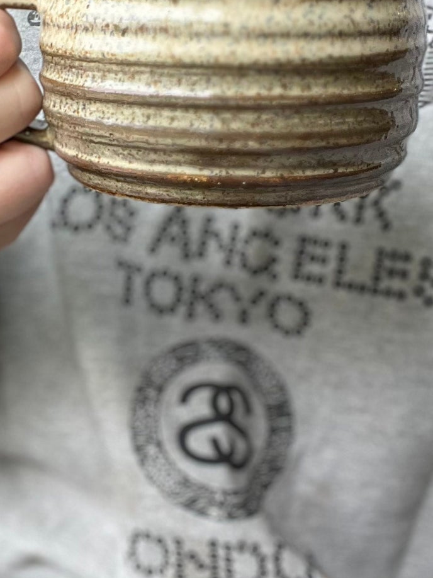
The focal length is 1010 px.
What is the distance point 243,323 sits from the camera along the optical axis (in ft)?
2.00

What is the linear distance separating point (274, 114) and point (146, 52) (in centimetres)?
4

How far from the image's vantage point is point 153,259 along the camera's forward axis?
0.61 m

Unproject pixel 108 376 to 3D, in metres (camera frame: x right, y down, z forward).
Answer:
(-0.07, 0.05, 0.63)

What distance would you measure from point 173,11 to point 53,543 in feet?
1.44

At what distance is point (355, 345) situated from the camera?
23.7 inches

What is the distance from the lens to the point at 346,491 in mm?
624

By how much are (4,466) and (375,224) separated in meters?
0.31

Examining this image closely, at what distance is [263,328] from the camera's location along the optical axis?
0.61m

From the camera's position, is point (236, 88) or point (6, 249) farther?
point (6, 249)

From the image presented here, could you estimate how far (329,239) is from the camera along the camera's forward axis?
59 cm

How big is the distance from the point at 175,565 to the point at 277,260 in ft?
0.62

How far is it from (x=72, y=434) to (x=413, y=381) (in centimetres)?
22

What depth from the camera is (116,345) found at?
625 mm

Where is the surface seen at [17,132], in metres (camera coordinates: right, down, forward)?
(-0.08, -0.06, 0.41)

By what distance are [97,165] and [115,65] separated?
0.04m

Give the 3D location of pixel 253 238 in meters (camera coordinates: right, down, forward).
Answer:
(0.02, -0.03, 0.60)

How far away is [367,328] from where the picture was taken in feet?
1.96

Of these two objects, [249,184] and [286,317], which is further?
[286,317]

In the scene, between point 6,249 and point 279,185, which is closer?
point 279,185

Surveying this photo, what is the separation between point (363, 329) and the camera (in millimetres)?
599
